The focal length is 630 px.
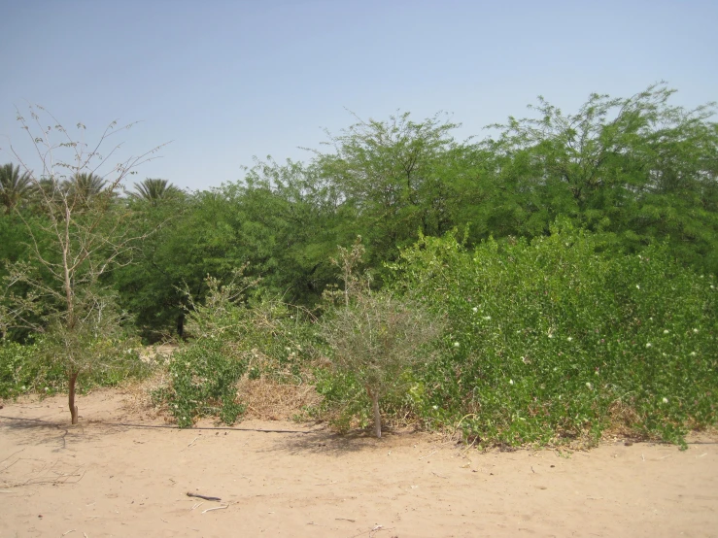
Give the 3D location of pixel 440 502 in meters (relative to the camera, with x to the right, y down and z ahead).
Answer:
(0.62, 1.78, 4.81)

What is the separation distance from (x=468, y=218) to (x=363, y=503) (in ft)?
32.5

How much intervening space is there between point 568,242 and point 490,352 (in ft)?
10.5

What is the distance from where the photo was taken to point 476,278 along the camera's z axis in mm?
8219

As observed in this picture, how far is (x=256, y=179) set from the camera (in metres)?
19.7

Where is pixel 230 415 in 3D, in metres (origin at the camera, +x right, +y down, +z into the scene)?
(-1.53, 1.74, 7.49)

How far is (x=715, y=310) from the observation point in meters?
7.23

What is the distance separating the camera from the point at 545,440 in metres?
5.71

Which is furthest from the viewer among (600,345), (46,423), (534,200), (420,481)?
(534,200)

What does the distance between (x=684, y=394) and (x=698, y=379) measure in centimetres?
29

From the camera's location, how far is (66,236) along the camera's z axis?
7375 millimetres

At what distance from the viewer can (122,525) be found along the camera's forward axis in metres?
4.71

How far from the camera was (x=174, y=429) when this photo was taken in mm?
7453

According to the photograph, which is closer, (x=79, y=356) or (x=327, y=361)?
(x=79, y=356)

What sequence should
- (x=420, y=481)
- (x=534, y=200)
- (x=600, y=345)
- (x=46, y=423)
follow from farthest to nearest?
(x=534, y=200)
(x=46, y=423)
(x=600, y=345)
(x=420, y=481)

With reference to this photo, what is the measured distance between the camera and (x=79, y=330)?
7.22 meters

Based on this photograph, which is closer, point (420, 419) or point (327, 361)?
point (420, 419)

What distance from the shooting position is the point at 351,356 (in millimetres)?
6254

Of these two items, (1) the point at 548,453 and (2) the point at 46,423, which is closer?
(1) the point at 548,453

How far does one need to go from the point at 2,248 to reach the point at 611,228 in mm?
17244

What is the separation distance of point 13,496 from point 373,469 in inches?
122

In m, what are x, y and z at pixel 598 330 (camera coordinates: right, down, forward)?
(2.64, 0.68, 6.92)

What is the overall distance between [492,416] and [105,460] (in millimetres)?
3872
